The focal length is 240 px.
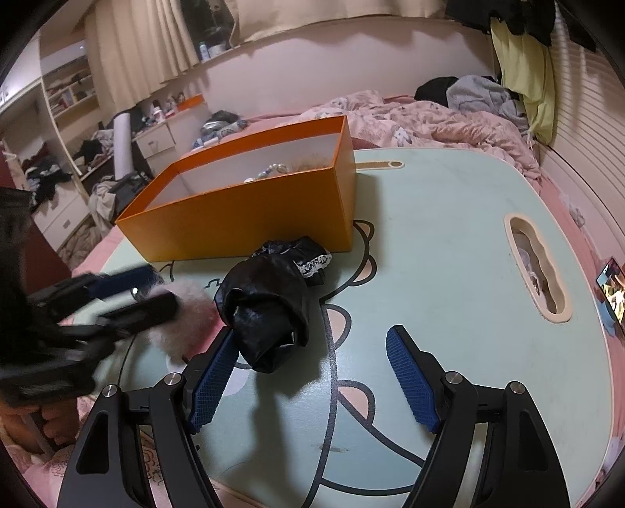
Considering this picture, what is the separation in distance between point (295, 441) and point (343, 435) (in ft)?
0.082

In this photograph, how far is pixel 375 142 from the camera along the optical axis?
521 millimetres

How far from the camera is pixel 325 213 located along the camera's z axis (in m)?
0.159

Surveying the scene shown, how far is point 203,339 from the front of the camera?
0.491 feet

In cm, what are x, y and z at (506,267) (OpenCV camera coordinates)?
(14.3, 0.1, 13.6)

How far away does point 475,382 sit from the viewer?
9.7 centimetres

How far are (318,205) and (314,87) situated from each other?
1.402 metres

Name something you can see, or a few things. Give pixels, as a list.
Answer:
- oval cut-out handle (534,270)

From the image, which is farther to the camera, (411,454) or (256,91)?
(256,91)

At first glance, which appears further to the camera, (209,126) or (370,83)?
(209,126)

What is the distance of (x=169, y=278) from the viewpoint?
0.214m

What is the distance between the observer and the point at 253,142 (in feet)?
0.846

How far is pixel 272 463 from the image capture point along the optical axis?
9.4 centimetres

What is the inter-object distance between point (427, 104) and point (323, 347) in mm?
1175

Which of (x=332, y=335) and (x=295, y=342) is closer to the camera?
(x=295, y=342)

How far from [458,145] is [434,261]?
0.720 meters

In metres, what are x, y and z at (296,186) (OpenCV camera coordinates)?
(-0.010, -0.049, 0.145)

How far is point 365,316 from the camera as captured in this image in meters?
0.144
